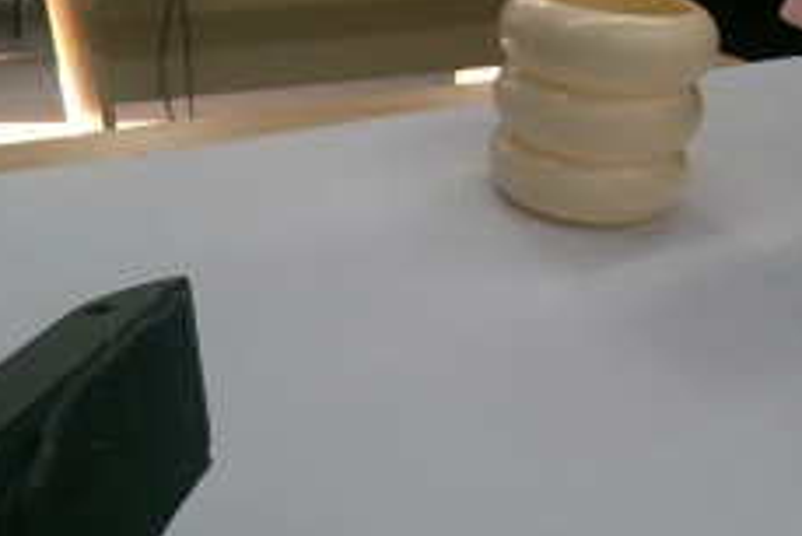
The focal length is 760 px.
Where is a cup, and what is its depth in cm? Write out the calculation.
Position in the image: (604, 99)
Edges: (495, 92), (700, 114)
Apparent size = √((700 − 495)² + (114 − 92)²) = 206 px
Actual size ≈ 9.8 cm
Distance from the camera = focal length × actual size / apparent size = 760 × 9.8 / 206 = 36.2 cm
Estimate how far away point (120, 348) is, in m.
0.074
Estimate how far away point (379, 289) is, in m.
0.307
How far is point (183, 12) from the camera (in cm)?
145.2
